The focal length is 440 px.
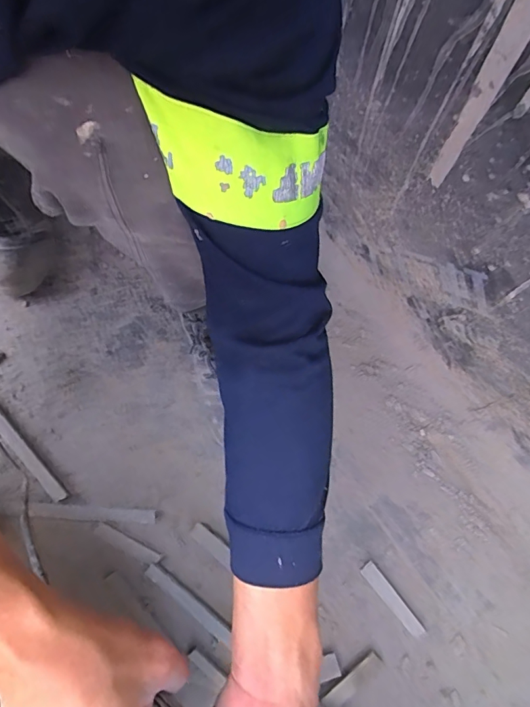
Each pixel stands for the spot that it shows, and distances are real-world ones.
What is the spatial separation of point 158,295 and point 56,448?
274mm

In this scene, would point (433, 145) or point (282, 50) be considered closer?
point (282, 50)

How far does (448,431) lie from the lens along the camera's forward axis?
0.622m

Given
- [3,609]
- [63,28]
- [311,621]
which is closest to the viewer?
[63,28]

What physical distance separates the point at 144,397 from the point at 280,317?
421 millimetres

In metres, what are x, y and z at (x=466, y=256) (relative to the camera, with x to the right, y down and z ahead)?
(0.194, -0.094, 0.423)

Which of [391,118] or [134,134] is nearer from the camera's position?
[134,134]

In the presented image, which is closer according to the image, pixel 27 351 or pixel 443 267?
pixel 443 267

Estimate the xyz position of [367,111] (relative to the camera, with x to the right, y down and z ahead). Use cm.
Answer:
(9.9, -23.4, 42.5)

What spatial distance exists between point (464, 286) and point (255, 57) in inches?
13.72

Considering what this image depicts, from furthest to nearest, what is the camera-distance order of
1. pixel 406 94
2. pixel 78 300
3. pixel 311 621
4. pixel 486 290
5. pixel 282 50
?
pixel 78 300
pixel 486 290
pixel 406 94
pixel 311 621
pixel 282 50

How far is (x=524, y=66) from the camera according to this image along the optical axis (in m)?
0.273

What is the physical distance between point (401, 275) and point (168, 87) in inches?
16.71

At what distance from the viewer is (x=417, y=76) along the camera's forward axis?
0.348 meters

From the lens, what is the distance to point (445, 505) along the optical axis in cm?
60.2

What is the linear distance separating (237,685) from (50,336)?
559mm

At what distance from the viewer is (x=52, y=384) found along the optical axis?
0.665m

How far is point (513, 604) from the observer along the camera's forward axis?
0.573 meters

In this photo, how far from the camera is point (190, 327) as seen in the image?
55.4 centimetres

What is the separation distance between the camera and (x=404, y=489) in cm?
61.5

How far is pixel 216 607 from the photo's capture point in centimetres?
57.0

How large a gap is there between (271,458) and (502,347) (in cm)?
29.6

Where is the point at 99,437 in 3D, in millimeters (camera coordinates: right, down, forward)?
(-240, 121, 634)
